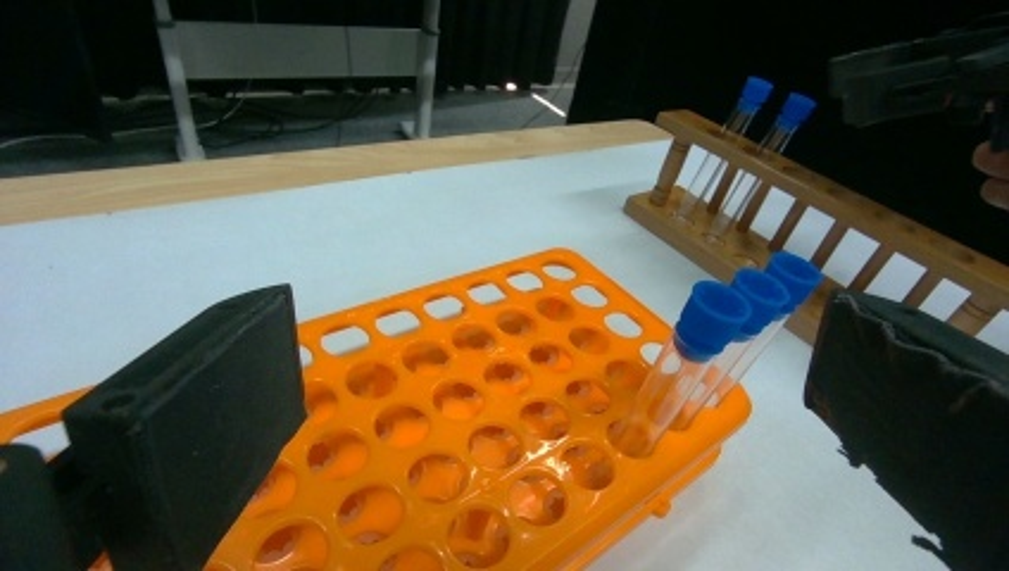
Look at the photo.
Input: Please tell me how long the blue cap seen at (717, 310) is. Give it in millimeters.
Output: In real life, the blue cap seen at (717, 310) is about 22 mm long.
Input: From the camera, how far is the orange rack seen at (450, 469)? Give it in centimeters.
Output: From the viewpoint of this photo, the orange rack seen at (450, 469) is 16.7 cm away.
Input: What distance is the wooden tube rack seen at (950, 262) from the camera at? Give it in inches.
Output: The distance from the camera to the wooden tube rack seen at (950, 262) is 10.4 in.
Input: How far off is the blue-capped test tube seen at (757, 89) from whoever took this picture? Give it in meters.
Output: Relative to the camera, the blue-capped test tube seen at (757, 89) sits at a depth of 0.333 m.
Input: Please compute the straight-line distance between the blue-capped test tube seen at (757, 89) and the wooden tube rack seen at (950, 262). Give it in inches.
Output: As the crow flies, the blue-capped test tube seen at (757, 89) to the wooden tube rack seen at (950, 262) is 5.9 in.
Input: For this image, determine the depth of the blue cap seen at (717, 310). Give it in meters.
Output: From where the picture was taken, the blue cap seen at (717, 310) is about 0.143 m away.
